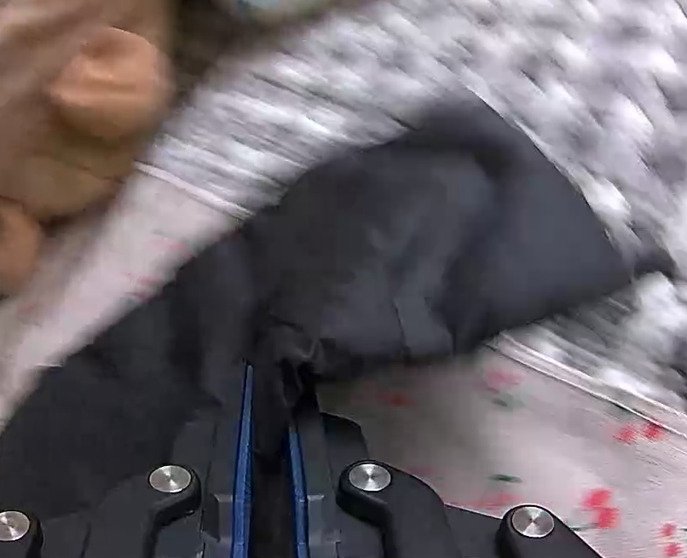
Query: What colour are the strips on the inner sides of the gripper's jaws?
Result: The strips on the inner sides of the jaws are blue.
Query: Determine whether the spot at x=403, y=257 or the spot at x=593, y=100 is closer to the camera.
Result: The spot at x=403, y=257.
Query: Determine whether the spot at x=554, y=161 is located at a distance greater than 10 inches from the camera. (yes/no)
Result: No.
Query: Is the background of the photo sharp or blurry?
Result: The background is blurry, as if the camera was moving.
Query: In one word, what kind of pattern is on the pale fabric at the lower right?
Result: Floral
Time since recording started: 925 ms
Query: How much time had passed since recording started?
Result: 925 ms had passed since recording started.
